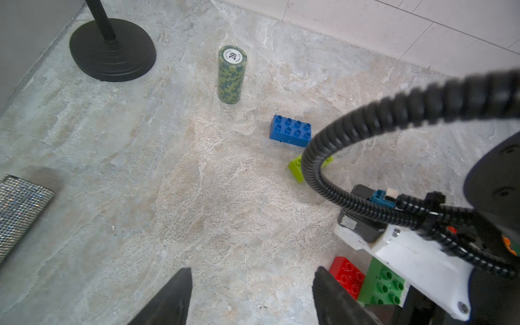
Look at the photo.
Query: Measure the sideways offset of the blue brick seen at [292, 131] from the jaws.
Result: right: 60 mm
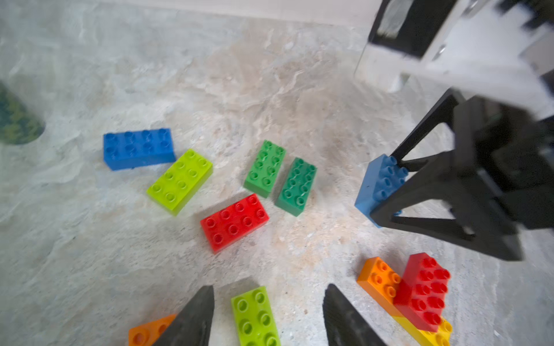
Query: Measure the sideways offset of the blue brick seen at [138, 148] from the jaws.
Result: left: 136 mm
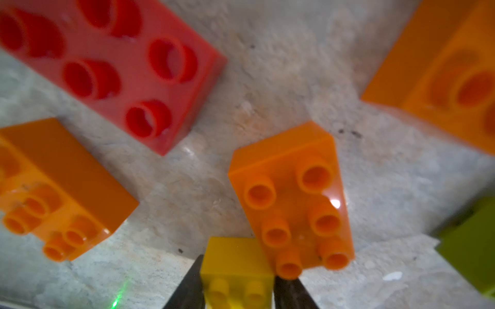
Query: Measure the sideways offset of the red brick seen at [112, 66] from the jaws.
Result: left: 32 mm
